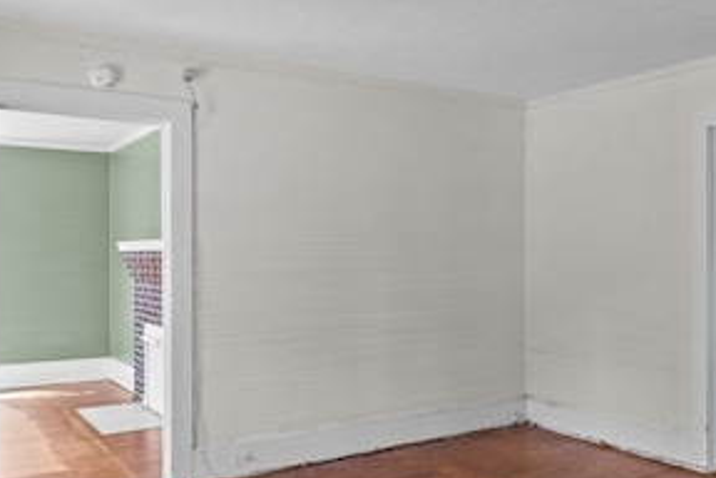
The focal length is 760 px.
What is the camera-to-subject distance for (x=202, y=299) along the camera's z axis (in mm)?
4498

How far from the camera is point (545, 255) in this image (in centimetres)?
559

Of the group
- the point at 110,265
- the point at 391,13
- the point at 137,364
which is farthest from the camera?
the point at 110,265

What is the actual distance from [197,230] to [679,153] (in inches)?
116

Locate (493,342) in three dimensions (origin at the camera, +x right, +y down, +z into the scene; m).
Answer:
(1.04, 0.79, 5.59)

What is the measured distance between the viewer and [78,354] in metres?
8.21

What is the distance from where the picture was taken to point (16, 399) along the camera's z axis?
281 inches

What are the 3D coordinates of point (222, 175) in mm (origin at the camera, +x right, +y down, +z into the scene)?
(-771, -354, 4602)

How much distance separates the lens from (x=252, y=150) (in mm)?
4701

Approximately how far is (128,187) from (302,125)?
3.64m

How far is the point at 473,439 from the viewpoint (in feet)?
17.2

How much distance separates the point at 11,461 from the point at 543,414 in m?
3.64

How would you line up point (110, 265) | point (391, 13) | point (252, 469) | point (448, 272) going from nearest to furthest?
1. point (391, 13)
2. point (252, 469)
3. point (448, 272)
4. point (110, 265)

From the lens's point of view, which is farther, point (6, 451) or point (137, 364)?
point (137, 364)

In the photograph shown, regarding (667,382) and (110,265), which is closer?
(667,382)

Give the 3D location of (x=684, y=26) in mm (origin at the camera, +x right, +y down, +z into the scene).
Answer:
(1682, -1078, 3815)

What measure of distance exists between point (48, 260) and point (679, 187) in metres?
6.34

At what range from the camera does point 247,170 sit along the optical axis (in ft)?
15.3

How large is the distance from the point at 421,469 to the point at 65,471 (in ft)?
7.09

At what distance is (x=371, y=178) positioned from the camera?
5.12 meters

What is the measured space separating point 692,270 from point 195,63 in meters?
3.19

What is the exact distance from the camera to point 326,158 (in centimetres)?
495

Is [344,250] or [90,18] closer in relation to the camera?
[90,18]
